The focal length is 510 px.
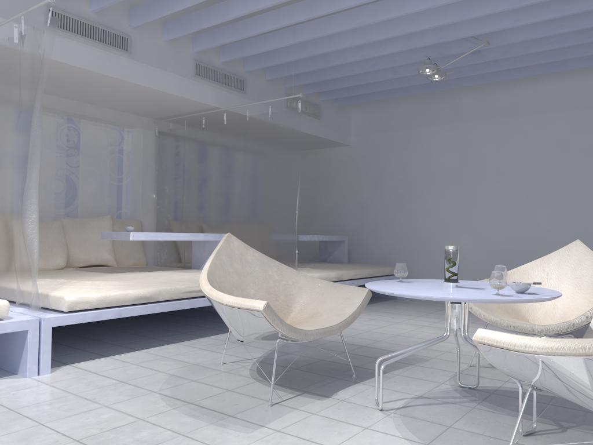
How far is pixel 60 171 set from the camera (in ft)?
16.5

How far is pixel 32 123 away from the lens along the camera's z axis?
268cm

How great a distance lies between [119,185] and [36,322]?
3113 millimetres

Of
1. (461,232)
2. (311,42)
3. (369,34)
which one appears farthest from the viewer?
(461,232)

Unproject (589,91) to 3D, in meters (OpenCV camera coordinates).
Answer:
(3.08, -1.37, 5.40)

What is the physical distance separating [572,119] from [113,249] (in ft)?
16.3

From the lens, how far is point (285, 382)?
2.63m

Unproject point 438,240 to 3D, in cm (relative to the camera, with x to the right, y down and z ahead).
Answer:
(175, 22, 635)

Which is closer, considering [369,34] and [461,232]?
[369,34]

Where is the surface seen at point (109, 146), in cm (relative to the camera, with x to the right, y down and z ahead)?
(-199, -80, 547)

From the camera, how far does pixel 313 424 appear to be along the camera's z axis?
2051mm

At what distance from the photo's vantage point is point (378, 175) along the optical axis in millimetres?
6865

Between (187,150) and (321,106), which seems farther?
(321,106)

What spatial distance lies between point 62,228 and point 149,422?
3.20 m

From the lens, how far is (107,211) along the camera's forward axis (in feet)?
17.9

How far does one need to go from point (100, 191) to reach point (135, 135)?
0.74m

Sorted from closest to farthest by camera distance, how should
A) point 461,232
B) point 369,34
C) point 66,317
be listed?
point 66,317, point 369,34, point 461,232

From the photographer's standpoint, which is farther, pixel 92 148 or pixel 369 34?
pixel 92 148

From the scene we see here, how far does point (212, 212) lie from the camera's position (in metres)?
5.08

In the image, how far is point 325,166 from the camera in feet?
24.2

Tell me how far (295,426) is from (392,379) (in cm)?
86

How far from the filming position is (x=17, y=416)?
2.07 metres

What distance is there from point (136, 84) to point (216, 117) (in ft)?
4.17
